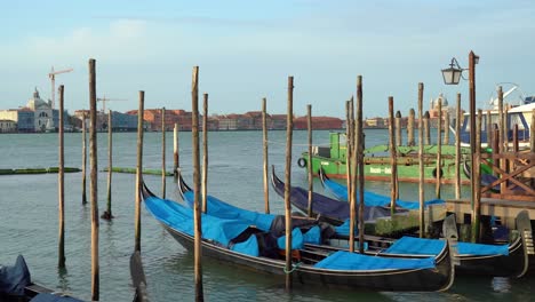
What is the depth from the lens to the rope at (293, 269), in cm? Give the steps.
Edges: (282, 269), (302, 263)
True size across the view ≈ 28.5 cm
Size in the image = sqrt((302 - 282)^2 + (269 - 263)^2) = 21 px
Focal length ≈ 690 px
Distance = focal length * true size / size in the image = 690 * 28.5 / 21 = 936.4 cm
